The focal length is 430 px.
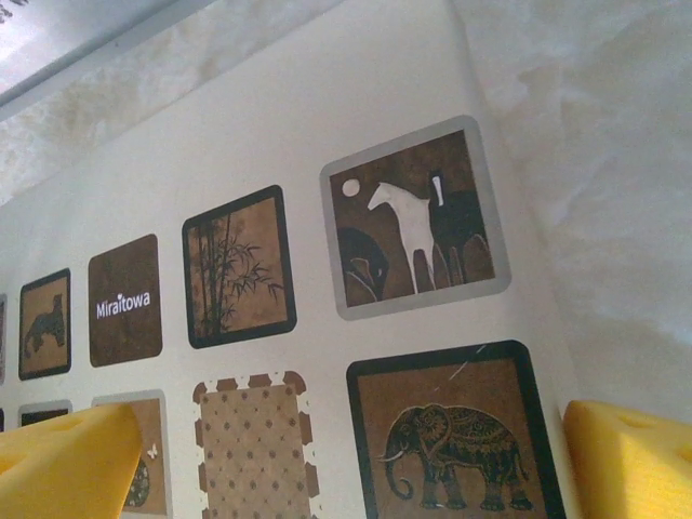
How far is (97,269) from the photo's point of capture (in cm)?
14.7

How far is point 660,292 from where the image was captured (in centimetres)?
13.9

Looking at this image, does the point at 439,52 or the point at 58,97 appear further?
the point at 58,97

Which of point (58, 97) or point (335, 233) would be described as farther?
point (58, 97)

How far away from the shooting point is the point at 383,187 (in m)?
0.10

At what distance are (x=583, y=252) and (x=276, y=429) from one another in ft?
0.40

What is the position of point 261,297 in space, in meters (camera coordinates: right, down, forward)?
(-0.022, 0.009, 0.109)

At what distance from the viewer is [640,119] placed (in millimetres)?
147

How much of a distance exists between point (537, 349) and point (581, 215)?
3.75 inches

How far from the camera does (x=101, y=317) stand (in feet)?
0.47

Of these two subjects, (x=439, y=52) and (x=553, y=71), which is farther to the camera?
(x=553, y=71)

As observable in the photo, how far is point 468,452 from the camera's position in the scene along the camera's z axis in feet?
0.27

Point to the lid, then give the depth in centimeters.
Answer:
(314, 368), 9.9 centimeters

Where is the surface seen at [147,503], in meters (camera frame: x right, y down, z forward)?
(-0.058, 0.070, 0.123)

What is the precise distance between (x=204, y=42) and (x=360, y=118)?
0.22 m

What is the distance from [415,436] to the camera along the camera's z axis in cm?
8.6

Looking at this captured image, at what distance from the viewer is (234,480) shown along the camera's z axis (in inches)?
4.20

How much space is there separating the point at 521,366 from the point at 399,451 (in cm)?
3.0
